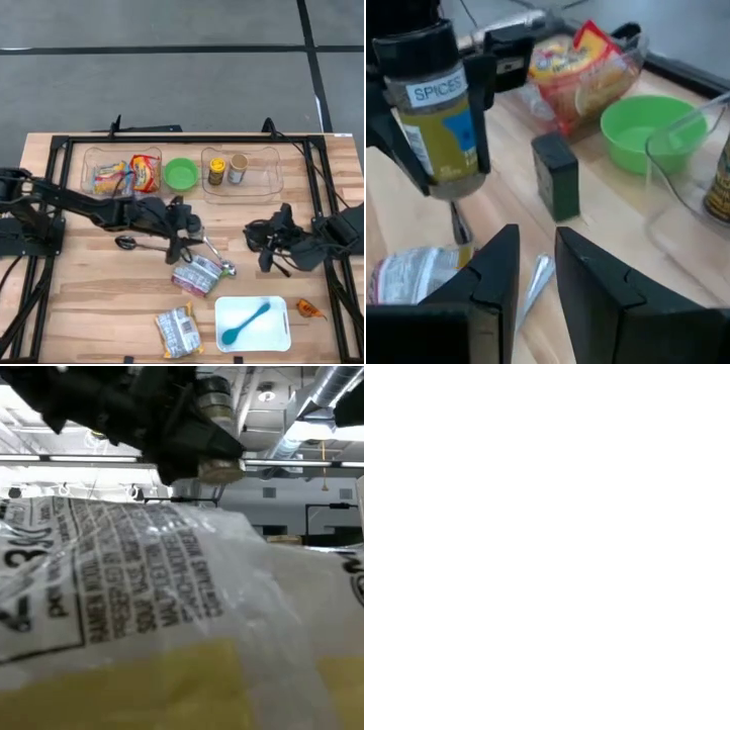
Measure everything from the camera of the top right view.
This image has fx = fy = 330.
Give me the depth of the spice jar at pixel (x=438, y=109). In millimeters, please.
roughly 180 mm
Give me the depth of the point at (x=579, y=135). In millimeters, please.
roughly 463 mm
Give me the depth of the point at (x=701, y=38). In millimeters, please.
roughly 2598 mm
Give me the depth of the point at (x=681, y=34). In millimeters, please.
roughly 2677 mm
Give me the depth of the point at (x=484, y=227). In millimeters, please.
roughly 374 mm
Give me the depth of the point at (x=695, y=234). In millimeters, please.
roughly 351 mm
